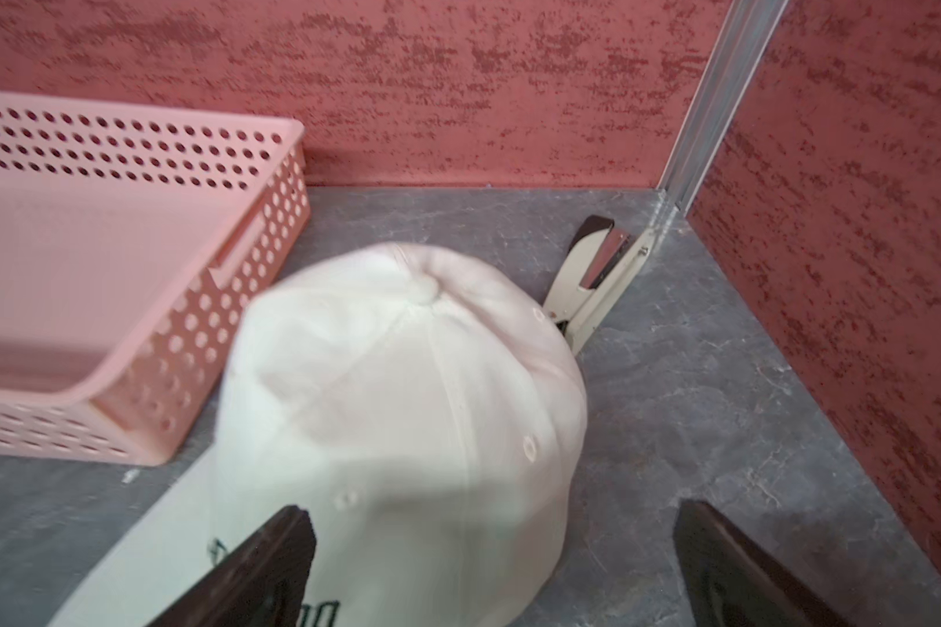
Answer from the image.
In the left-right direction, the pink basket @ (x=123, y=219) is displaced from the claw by 32.8 cm left.
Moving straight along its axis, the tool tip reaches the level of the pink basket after 27.5 cm.
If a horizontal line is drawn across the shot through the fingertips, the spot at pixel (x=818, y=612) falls below it.
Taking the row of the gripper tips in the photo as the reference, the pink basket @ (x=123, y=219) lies above it.
